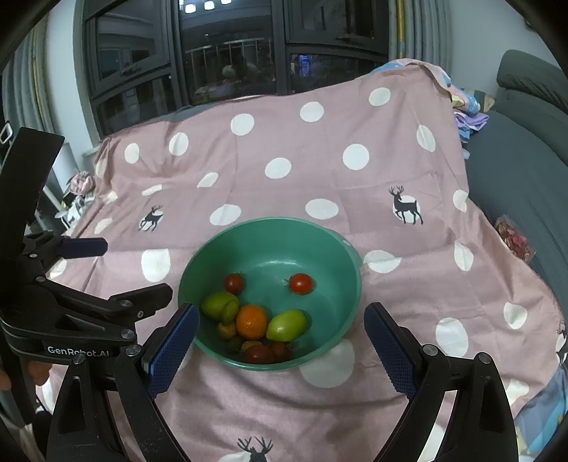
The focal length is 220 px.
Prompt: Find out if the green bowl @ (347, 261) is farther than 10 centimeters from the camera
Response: yes

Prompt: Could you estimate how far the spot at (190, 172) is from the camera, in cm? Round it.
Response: Close to 61 centimeters.

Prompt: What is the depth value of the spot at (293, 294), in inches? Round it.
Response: The camera is 12 inches from the spot at (293, 294).

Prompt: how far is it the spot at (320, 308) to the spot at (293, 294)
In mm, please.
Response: Best guess: 44 millimeters.

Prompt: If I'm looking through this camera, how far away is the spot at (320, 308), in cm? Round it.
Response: Estimated at 28 centimeters.

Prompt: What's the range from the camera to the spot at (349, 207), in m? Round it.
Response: I'd estimate 0.45 meters.

